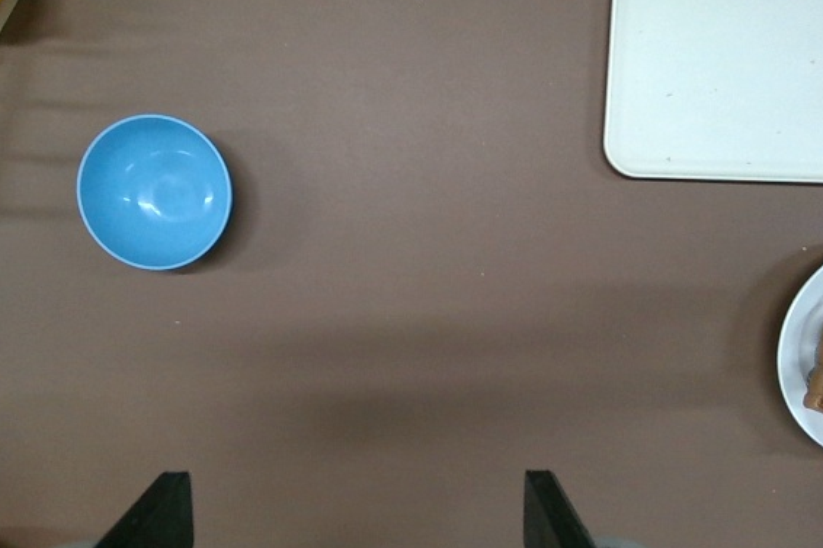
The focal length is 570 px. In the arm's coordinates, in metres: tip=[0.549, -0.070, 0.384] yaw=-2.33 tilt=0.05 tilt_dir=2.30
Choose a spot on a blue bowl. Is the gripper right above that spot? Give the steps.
Blue bowl: at (153, 179)
Spot straight below the gripper: (387, 279)
Gap right in the image ~ -0.217 m
Gap up in the image ~ 0.100 m
Image right, in the arm's axes = (cos(yaw), sin(yaw)) = (cos(-2.33), sin(-2.33)) = (-0.688, -0.725)
Image up, in the arm's axes = (-sin(yaw), cos(yaw)) = (0.725, -0.688)
Move = gap right * image right + gap up * image up = -0.217 * (-0.688, -0.725) + 0.100 * (0.725, -0.688) = (0.222, 0.089) m
Target = tip + move = (0.549, -0.070) + (0.222, 0.089) = (0.771, 0.019) m
Length of the move = sqrt(0.222**2 + 0.089**2) = 0.239 m
Lined up (within 0.02 m)? 0.239 >= 0.02, so no
